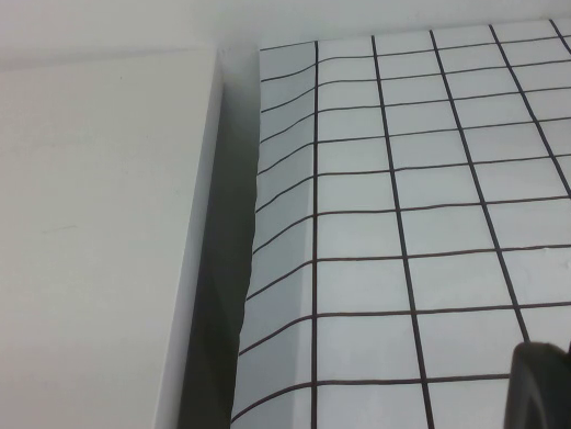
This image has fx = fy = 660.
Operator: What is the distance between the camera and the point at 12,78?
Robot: 54.4 centimeters
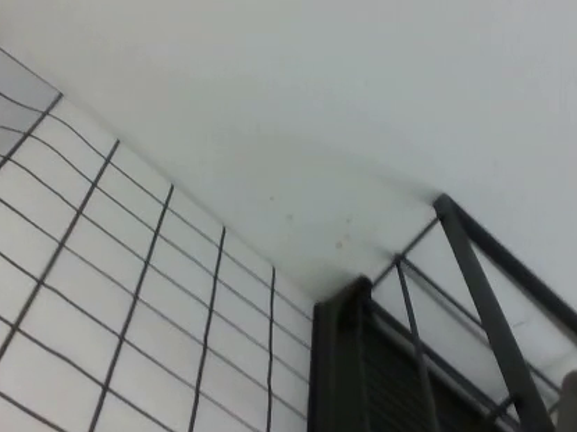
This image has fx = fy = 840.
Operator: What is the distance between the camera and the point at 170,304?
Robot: 45.0 centimeters
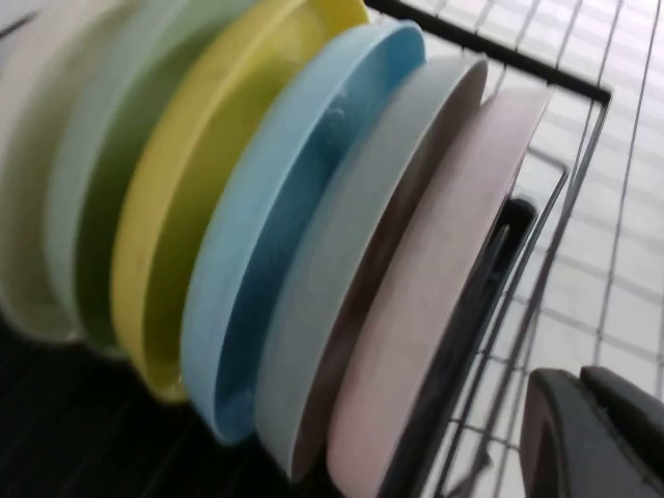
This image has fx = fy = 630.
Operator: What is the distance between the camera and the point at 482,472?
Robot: 33.8 centimeters
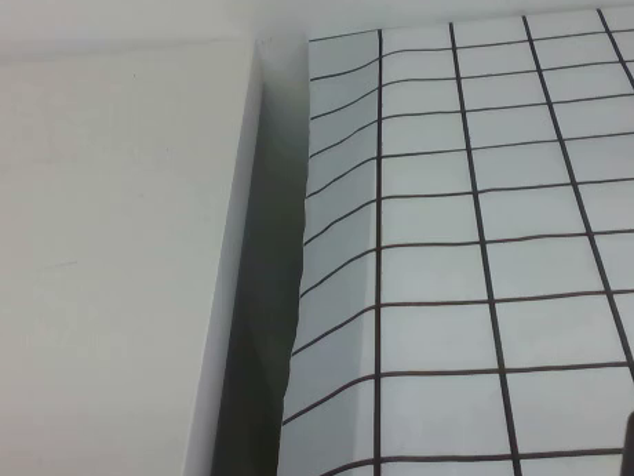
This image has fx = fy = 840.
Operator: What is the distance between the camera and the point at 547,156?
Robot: 40.6 centimeters
